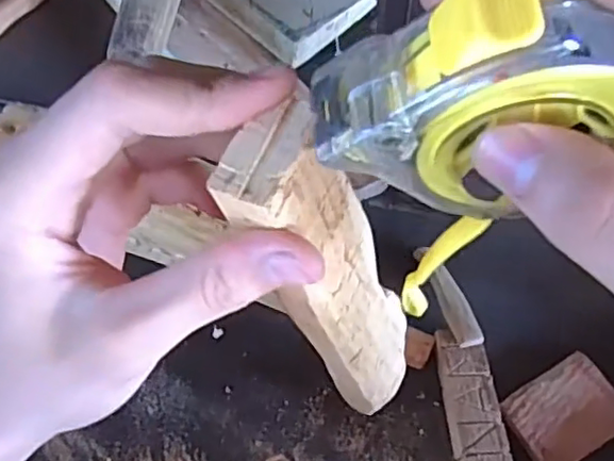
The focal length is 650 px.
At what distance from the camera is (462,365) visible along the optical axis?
329 mm

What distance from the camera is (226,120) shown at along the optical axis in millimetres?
165

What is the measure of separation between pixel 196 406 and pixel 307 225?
18.4cm

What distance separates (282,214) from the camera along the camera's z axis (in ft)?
0.531

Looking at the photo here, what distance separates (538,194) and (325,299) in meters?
0.089

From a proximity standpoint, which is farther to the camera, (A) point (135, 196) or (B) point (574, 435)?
(B) point (574, 435)

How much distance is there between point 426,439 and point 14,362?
211 millimetres

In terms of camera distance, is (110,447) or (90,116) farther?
(110,447)

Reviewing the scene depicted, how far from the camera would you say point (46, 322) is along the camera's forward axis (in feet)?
0.579

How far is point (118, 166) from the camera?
20.4cm

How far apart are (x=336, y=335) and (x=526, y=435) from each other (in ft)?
0.495

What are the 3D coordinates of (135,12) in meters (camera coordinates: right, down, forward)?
(-0.099, -0.126, 0.380)

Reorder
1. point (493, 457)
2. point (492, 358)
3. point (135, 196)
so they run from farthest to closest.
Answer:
1. point (492, 358)
2. point (493, 457)
3. point (135, 196)

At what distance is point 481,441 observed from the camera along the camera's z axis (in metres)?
0.307

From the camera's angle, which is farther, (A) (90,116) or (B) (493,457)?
(B) (493,457)

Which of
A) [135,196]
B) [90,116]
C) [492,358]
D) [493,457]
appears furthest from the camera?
[492,358]

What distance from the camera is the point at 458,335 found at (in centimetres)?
33.5

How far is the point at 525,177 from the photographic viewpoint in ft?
0.446

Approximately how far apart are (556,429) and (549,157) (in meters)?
0.232

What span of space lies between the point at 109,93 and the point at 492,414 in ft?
0.793

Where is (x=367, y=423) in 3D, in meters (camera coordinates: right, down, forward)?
(0.031, 0.097, 0.325)

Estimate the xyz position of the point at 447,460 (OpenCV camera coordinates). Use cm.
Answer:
(7.0, 11.4, 31.7)

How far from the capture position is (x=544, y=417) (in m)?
0.323
